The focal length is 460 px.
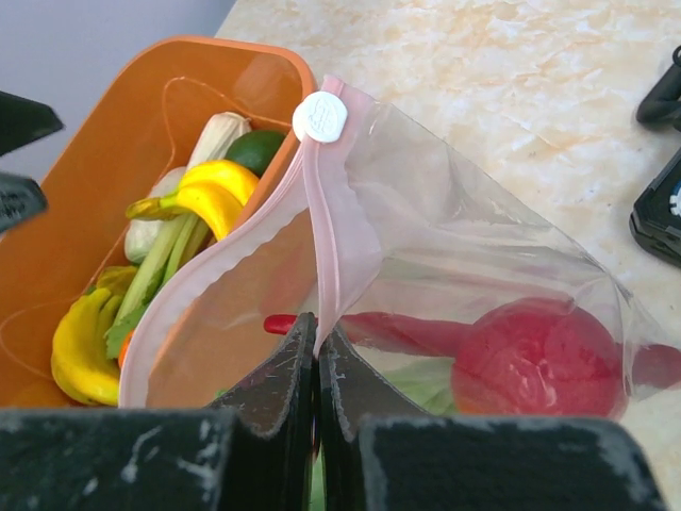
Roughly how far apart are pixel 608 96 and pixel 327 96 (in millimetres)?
408

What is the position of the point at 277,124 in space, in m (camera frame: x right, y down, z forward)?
(-0.071, -0.146, 0.512)

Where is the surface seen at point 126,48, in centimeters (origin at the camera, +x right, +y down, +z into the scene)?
(-33.0, -31.9, 69.8)

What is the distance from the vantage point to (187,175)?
1.518 feet

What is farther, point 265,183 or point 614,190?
point 614,190

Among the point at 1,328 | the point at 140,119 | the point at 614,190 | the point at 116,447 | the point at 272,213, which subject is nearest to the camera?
the point at 116,447

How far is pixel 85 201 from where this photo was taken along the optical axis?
501 mm

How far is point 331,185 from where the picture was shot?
5.75 inches

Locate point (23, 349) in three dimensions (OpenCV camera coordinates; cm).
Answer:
(-32.7, 9.7, 46.2)

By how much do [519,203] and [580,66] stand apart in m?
0.172

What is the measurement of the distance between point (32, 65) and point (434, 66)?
527 millimetres

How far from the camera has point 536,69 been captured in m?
0.485

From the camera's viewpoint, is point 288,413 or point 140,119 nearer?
point 288,413

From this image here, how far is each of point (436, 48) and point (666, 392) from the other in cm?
42.7

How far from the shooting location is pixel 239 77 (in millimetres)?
471

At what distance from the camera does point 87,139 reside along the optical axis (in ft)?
1.581

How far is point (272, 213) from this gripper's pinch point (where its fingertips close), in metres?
0.039

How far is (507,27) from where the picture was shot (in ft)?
1.719

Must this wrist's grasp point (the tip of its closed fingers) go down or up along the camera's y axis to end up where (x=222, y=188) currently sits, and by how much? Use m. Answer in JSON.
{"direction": "up", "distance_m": 0.085}

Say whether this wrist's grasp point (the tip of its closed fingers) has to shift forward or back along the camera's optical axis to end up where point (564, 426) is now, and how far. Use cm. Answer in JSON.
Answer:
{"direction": "back", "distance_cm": 11.5}

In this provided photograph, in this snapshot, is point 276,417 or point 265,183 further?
point 265,183

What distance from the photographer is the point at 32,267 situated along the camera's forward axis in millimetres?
474

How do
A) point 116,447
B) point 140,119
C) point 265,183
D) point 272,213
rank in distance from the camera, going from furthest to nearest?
1. point 140,119
2. point 265,183
3. point 272,213
4. point 116,447

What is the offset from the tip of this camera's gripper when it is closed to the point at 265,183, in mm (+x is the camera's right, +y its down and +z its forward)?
(-47, -74, 187)

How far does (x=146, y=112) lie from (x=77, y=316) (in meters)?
0.240

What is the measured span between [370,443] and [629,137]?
0.475 meters

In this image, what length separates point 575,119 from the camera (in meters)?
0.444
